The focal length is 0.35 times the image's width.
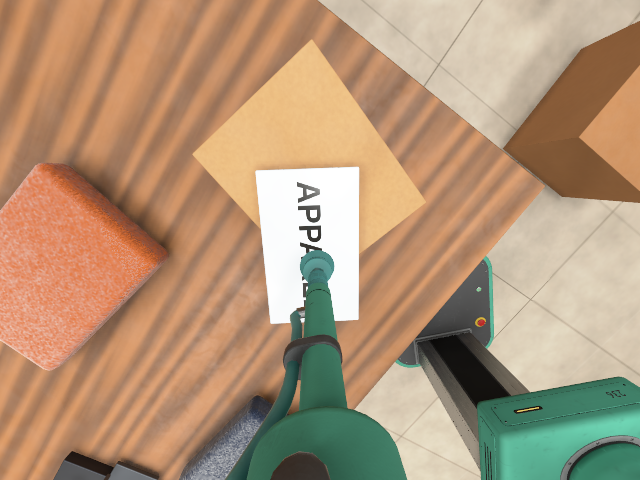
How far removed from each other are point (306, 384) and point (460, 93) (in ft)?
4.610

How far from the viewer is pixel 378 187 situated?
291mm

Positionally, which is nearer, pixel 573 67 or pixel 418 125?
pixel 418 125

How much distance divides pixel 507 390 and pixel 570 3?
1586mm

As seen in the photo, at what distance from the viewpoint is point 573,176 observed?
1.038 metres

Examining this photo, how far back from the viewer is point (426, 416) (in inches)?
62.19

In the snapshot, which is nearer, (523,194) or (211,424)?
(523,194)

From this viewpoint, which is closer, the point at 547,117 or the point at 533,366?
the point at 547,117

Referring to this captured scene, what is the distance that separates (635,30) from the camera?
2.864 feet

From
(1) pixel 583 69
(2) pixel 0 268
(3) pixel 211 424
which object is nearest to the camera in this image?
(2) pixel 0 268

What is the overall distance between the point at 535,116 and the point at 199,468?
1703 millimetres

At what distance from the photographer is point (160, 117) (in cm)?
38.4

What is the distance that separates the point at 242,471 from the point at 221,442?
573 millimetres

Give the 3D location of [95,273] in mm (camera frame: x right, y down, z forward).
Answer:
(-364, 54, 394)

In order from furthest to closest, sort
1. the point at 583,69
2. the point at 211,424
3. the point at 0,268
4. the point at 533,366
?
1. the point at 533,366
2. the point at 583,69
3. the point at 211,424
4. the point at 0,268

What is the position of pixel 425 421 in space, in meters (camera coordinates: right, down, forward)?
(0.691, 1.189, 1.590)

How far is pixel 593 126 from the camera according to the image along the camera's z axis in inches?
32.54

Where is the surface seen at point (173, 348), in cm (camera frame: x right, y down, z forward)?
(-29.6, 21.9, 49.0)

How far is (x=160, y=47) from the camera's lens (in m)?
0.361

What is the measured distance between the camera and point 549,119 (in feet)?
3.295

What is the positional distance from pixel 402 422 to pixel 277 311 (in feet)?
5.835

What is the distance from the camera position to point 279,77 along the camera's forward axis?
26.0cm

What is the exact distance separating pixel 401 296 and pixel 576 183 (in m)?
1.193
